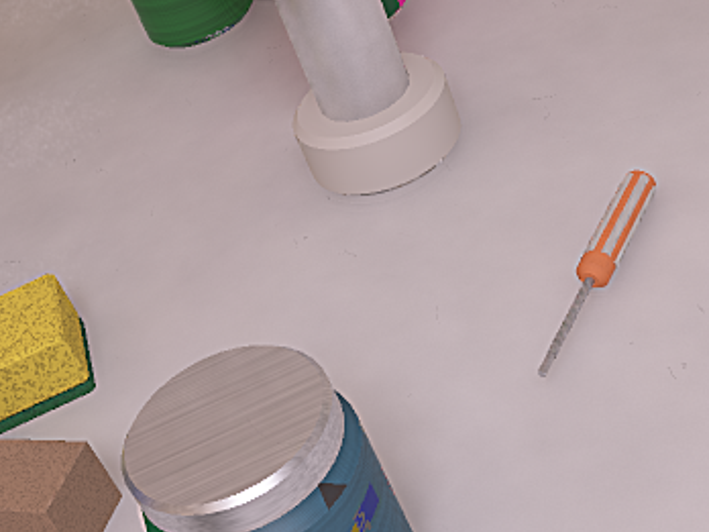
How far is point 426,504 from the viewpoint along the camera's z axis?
18.61 inches

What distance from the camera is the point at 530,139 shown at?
625 millimetres

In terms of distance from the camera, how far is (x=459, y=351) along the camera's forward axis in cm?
52.9

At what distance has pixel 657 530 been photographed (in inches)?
17.02

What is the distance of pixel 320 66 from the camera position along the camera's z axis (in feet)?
1.990

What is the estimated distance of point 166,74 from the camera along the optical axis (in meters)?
0.812

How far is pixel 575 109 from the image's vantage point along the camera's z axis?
0.631 metres
